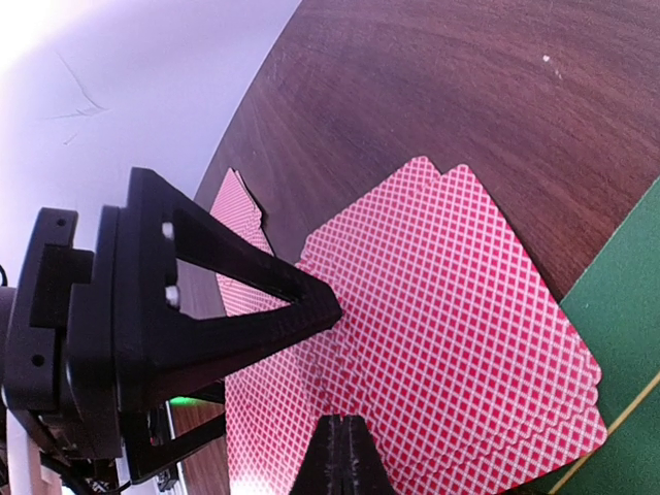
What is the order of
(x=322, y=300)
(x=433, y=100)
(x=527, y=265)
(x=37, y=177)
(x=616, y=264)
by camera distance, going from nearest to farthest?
(x=616, y=264) → (x=527, y=265) → (x=322, y=300) → (x=433, y=100) → (x=37, y=177)

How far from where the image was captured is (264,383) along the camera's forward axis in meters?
0.142

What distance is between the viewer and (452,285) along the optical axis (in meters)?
0.109

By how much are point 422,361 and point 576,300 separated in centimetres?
5.2

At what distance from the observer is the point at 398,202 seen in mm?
136

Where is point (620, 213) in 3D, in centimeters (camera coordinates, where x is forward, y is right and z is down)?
(7.6, 8.0, -0.9)

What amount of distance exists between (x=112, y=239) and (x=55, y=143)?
1.306 feet

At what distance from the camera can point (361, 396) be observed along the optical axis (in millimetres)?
114

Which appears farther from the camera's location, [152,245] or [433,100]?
[433,100]

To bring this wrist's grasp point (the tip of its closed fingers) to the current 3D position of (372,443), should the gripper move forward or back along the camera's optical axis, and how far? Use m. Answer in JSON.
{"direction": "back", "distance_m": 0.018}

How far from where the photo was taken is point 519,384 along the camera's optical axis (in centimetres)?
8.3

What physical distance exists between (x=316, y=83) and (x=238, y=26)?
181 millimetres

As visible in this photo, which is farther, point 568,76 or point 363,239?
point 363,239

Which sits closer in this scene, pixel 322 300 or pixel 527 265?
pixel 527 265

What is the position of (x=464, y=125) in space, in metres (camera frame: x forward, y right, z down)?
(0.124, 0.050, -0.046)

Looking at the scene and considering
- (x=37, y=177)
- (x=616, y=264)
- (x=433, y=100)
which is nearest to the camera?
(x=616, y=264)

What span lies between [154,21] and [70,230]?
32.1 centimetres

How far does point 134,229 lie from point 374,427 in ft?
0.307

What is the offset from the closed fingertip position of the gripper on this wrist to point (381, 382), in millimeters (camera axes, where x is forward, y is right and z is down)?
(20, 14, -8)

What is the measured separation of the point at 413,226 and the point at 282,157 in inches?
5.24

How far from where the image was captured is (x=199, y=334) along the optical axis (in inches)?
2.76

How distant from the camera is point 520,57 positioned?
10.8 cm

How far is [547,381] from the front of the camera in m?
0.078

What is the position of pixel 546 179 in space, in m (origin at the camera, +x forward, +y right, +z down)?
(0.096, 0.067, -0.021)

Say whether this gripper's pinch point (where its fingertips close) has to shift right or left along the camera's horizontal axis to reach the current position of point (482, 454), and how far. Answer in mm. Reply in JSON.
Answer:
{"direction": "right", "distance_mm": 40}

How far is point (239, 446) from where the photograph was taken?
137mm

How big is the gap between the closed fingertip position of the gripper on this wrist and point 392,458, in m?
0.022
